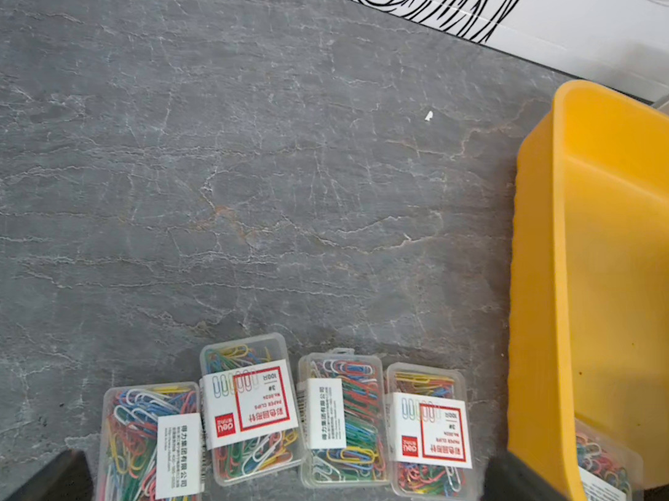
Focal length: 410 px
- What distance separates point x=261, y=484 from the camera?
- Its depth is about 24.0 cm.
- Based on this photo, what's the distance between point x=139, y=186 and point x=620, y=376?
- My estimate is 39.0 cm.
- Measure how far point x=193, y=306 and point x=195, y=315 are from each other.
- They're about 0.6 cm apart.
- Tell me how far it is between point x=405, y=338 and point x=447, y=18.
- Roughly 38.9 cm in a straight line.
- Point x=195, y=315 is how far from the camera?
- About 26.3 cm from the camera.
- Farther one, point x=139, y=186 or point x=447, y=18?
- The more distant is point x=447, y=18.
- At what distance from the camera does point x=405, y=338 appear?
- The depth is 30.8 cm.
